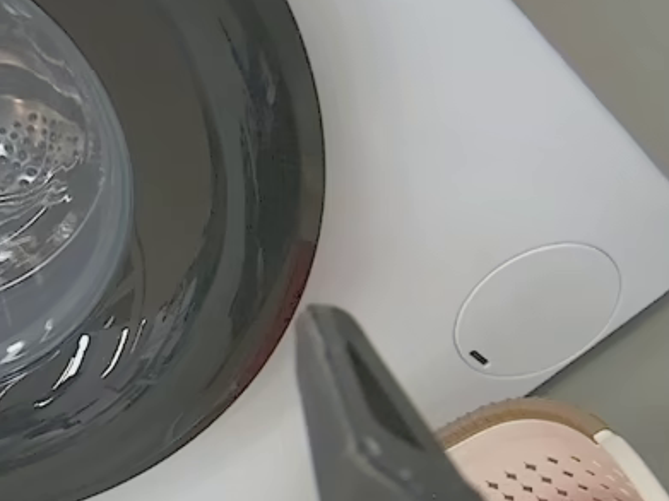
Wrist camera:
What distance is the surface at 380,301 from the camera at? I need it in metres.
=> 0.56
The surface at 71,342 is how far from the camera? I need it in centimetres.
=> 50
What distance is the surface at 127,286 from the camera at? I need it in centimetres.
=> 48
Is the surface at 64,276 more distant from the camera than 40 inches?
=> No.
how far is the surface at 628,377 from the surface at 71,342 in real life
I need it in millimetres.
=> 375
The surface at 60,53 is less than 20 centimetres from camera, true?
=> No.
